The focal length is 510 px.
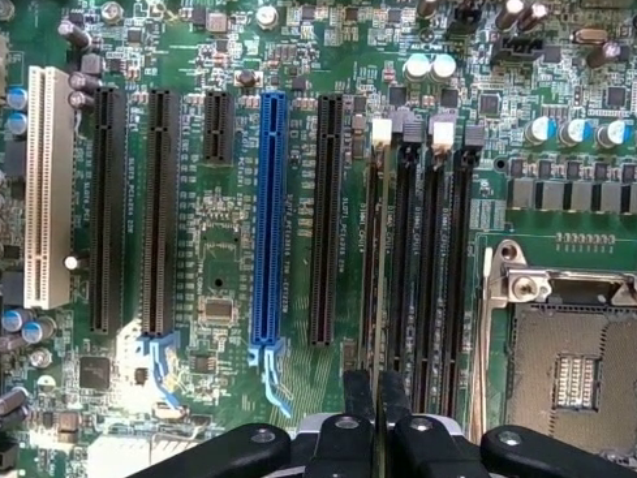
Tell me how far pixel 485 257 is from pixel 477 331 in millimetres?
26

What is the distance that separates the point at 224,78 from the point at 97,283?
0.088m

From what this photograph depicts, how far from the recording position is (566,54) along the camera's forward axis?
18.4 cm

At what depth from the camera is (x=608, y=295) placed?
18.5cm

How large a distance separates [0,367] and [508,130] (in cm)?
21.2

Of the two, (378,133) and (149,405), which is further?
(149,405)

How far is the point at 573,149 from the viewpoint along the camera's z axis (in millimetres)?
185

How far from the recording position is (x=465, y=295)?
188 mm

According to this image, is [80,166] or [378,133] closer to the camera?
[378,133]

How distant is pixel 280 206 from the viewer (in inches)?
7.29

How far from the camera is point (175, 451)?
19.2cm

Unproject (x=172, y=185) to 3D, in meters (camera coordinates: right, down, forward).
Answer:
(-0.054, -0.020, 0.190)

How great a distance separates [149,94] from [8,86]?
5.7 centimetres

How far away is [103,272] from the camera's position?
18.7cm

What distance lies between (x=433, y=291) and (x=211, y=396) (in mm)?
93

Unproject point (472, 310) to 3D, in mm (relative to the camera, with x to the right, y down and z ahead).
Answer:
(57, 27, 189)

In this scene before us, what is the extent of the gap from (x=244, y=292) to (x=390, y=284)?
5.5 cm

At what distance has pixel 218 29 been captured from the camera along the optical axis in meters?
0.189

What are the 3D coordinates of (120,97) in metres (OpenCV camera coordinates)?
(-0.072, -0.051, 0.187)

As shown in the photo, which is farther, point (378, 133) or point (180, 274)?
point (180, 274)

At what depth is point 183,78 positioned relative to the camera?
19.1 centimetres
